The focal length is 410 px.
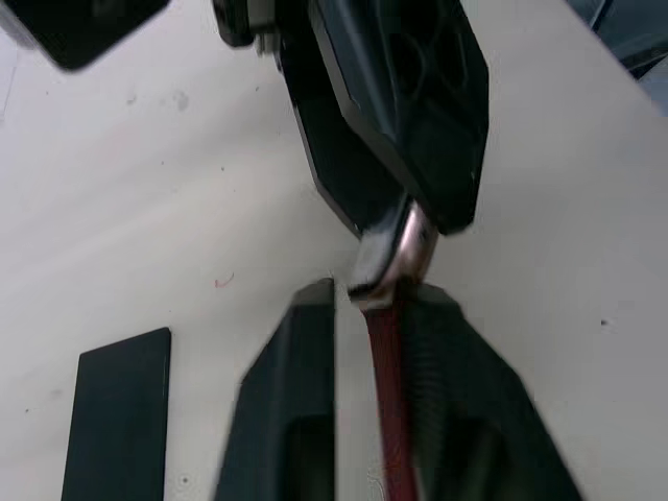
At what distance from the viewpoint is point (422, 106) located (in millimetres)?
78

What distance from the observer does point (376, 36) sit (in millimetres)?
76

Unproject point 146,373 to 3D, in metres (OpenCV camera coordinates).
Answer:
(-0.104, 0.069, 0.233)

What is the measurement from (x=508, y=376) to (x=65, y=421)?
0.895ft

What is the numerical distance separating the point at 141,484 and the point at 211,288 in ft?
0.340

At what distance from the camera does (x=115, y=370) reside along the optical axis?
0.245 m

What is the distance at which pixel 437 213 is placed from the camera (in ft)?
0.258

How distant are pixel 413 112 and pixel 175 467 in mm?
199

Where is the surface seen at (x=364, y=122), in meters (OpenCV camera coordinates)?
(0.006, -0.024, 0.077)

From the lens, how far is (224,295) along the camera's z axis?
0.761 ft

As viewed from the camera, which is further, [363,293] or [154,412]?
[154,412]

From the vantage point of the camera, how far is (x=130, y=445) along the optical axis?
0.216 meters

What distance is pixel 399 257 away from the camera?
8.7 cm

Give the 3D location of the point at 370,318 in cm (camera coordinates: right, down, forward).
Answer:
(0.9, 1.5, 9.0)

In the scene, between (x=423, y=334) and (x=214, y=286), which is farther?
(x=214, y=286)

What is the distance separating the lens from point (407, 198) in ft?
0.292

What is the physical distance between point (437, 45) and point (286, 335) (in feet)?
0.206

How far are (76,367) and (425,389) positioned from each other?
0.268m

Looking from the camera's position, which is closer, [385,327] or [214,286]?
[385,327]

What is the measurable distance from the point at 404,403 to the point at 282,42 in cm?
10.4

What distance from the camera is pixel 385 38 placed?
76 mm
